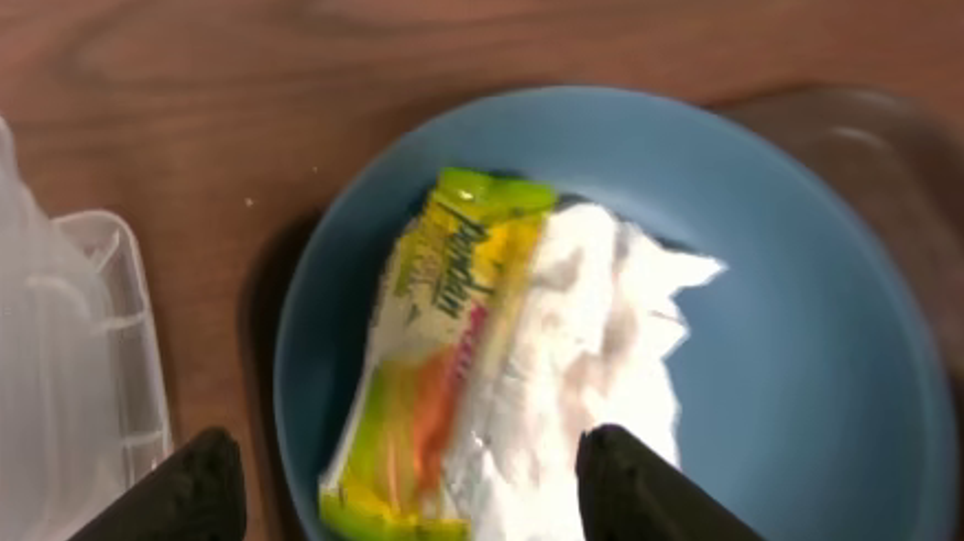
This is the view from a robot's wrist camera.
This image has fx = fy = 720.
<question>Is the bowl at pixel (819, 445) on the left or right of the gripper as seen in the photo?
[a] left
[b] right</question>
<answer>b</answer>
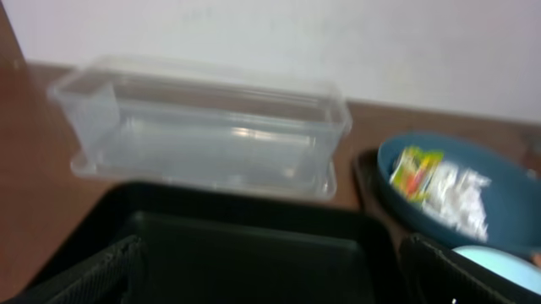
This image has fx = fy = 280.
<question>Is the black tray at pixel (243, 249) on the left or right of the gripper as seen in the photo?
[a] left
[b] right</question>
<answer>a</answer>
